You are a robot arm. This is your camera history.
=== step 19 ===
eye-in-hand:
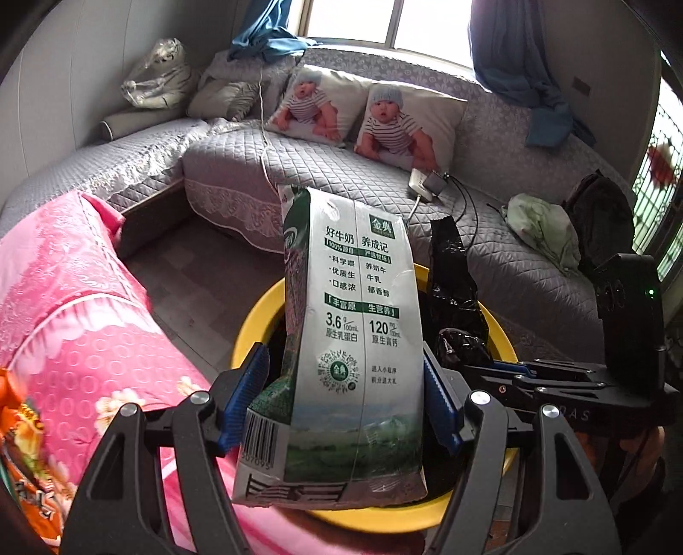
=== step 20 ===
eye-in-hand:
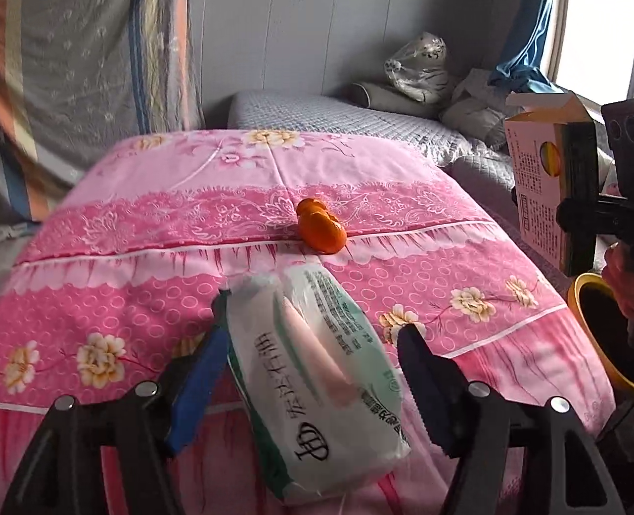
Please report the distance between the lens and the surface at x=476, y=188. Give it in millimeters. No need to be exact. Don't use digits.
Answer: One thousand eighty-five millimetres
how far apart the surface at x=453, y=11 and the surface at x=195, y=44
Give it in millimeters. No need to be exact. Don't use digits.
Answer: One thousand eight hundred fifty-five millimetres
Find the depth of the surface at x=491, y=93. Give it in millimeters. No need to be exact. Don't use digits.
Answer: One thousand four hundred eighty-six millimetres
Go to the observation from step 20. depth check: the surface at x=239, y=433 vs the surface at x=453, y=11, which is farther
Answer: The surface at x=453, y=11
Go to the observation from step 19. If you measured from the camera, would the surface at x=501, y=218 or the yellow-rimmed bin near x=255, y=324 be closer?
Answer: The yellow-rimmed bin near x=255, y=324
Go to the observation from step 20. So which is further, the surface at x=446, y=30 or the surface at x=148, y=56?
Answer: The surface at x=446, y=30
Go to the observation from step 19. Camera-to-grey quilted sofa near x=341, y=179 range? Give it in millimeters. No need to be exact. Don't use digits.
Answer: Six hundred sixty-three millimetres
